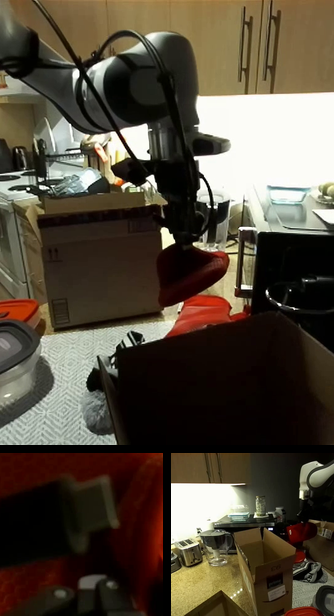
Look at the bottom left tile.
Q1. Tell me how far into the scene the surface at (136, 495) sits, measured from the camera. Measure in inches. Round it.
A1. About 6 inches.

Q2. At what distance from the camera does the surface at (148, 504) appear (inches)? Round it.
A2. About 6 inches.

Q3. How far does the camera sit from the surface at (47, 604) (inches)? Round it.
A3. About 4 inches.

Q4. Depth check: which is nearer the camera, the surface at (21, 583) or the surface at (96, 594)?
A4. The surface at (96, 594).

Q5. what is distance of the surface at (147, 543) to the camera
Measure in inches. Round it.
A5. About 6 inches.

